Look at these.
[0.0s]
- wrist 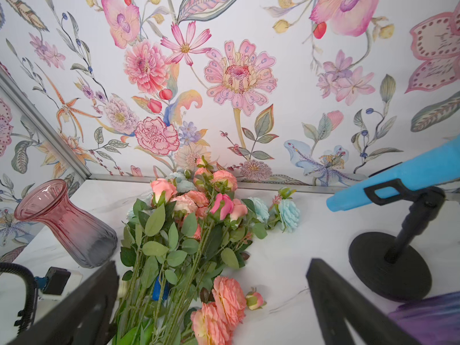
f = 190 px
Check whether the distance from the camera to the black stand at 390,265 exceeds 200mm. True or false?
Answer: true
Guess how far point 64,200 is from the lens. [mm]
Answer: 373mm
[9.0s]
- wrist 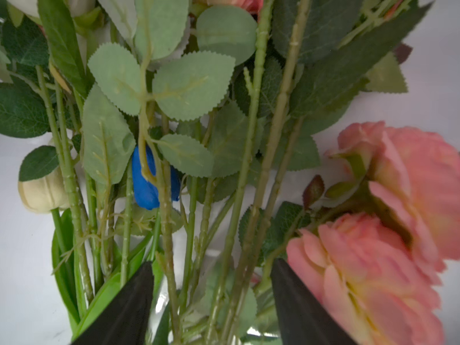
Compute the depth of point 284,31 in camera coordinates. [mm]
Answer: 96mm
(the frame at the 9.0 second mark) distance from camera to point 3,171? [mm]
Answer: 164mm
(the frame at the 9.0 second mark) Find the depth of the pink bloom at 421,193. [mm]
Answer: 85mm
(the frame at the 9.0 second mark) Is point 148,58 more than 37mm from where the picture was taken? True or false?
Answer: true
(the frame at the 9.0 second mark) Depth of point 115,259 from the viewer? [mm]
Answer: 138mm
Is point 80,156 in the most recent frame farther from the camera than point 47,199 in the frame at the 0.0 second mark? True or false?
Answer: false
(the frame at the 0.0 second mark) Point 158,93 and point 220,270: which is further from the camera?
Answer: point 158,93
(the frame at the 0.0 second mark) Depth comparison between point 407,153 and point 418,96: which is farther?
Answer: point 407,153
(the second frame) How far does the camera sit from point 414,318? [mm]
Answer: 85mm
